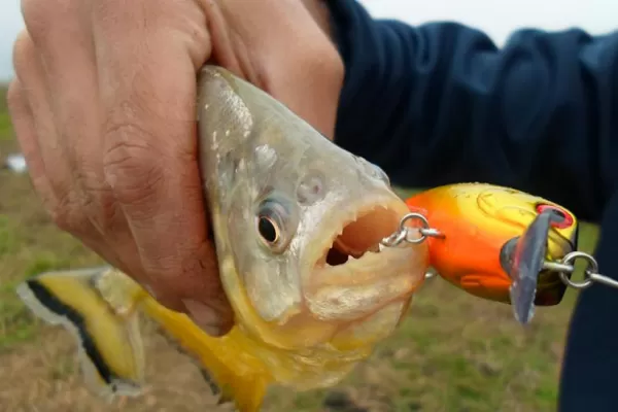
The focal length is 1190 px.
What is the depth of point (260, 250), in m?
0.332
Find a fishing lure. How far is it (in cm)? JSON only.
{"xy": [499, 243], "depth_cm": 29.7}
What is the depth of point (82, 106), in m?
0.379
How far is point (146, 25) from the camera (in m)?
0.363
